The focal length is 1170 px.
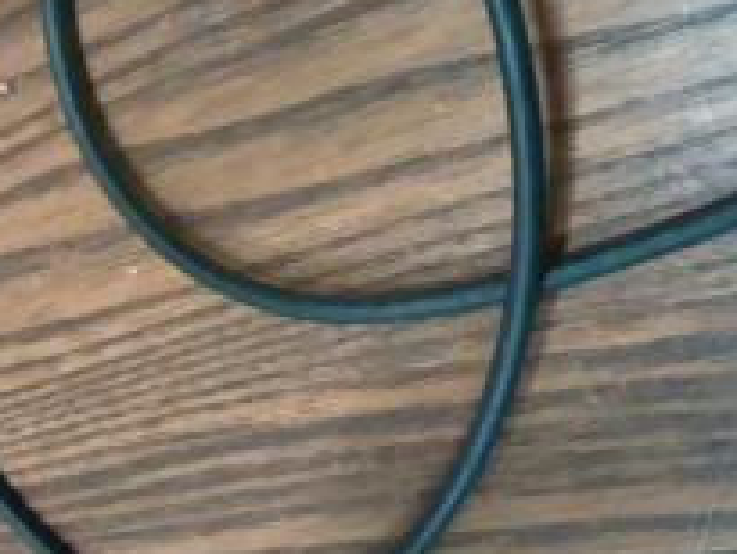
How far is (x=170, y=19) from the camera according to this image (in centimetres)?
14.9

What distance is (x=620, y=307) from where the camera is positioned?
0.406ft

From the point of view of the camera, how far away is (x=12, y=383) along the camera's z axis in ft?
0.590

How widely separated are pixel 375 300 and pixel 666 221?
3.8 cm

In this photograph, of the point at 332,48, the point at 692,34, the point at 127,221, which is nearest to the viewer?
the point at 692,34

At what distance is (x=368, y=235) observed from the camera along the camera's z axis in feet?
0.458

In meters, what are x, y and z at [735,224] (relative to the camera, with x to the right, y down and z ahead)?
(0.037, -0.005, 0.114)

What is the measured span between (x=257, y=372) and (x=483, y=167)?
1.72 inches

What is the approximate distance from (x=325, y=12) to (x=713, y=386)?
61mm

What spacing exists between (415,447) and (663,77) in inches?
2.13

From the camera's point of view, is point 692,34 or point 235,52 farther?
point 235,52

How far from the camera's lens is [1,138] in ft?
0.556

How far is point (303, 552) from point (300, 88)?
2.39 inches

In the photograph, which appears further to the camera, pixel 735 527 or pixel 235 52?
pixel 235 52

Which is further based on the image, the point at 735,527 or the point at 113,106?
the point at 113,106

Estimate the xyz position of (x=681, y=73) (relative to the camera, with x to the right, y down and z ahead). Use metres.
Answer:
(0.031, -0.020, 0.115)

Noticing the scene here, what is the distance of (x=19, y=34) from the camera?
0.536ft

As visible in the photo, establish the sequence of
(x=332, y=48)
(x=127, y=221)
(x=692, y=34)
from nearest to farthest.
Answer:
(x=692, y=34), (x=332, y=48), (x=127, y=221)

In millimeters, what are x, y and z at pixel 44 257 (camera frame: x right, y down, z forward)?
(-45, -3, 170)

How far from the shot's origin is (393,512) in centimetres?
14.6

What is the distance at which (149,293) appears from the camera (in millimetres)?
161

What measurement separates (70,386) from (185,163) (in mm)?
42

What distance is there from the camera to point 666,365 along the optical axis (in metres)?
0.122
